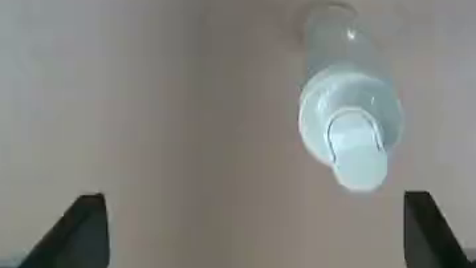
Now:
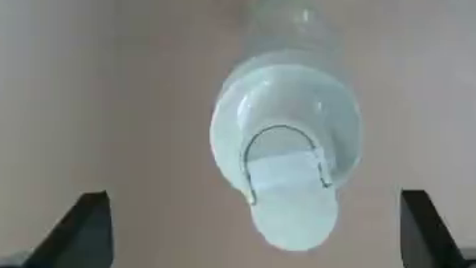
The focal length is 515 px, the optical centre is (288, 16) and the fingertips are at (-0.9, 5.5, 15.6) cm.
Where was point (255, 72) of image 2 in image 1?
[327, 78]
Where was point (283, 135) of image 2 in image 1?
[351, 117]
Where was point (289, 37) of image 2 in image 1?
[343, 52]
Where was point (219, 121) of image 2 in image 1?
[305, 113]
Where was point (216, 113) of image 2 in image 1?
[302, 108]
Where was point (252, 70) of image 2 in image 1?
[325, 77]
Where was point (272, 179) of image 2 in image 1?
[346, 144]
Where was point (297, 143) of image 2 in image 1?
[360, 122]
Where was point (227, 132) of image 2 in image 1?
[311, 119]
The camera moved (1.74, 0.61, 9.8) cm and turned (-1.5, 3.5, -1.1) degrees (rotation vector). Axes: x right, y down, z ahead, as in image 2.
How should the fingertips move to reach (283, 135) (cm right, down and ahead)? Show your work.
Match in image 1: (351, 117)
Lens distortion: small
Without the rotation = (351, 117) rotated by (1.5, -3.5, 1.1) degrees = (317, 103)
Shift in x = 317 - 283 = 34 px
Pixels from centre = 317 - 288 = 29 px
Depth = (focal length · move right - pixels from centre · move ahead) / shift = (515 · 1.74 - 29 · 9.8) / 34 = (896.1 - 284.2) / 34 = 611.9 / 34 = 18.0 cm
Right of the camera = (x - centre x) · depth / focal length = (283 - 288) · 18.0 / 515 = -0.2 cm
Down from the camera = (y - centre y) · depth / focal length = (135 - 16) · 18.0 / 515 = 4.2 cm
From the fingertips = (right, down, depth) - fingertips = (-0.2, 4.2, 18.0) - (-0.9, 5.5, 15.6) = (0.7, -1.3, 2.4) cm
Between the fingers? no
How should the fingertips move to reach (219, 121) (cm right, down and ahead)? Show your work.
Match in image 1: (305, 113)
Lens distortion: small
Without the rotation = (305, 113) rotated by (1.5, -3.5, 1.1) degrees = (272, 99)
Shift in x = 272 - 219 = 53 px
Pixels from centre = 272 - 288 = -16 px
Depth = (focal length · move right - pixels from centre · move ahead) / shift = (515 · 1.74 - (-16) · 9.8) / 53 = (896.1 - (-156.8)) / 53 = 1052.9 / 53 = 19.9 cm
Right of the camera = (x - centre x) · depth / focal length = (219 - 288) · 19.9 / 515 = -2.7 cm
Down from the camera = (y - centre y) · depth / focal length = (121 - 16) · 19.9 / 515 = 4.1 cm
From the fingertips = (right, down, depth) - fingertips = (-2.7, 4.1, 19.9) - (-0.9, 5.5, 15.6) = (-1.8, -1.4, 4.3) cm
Between the fingers? no
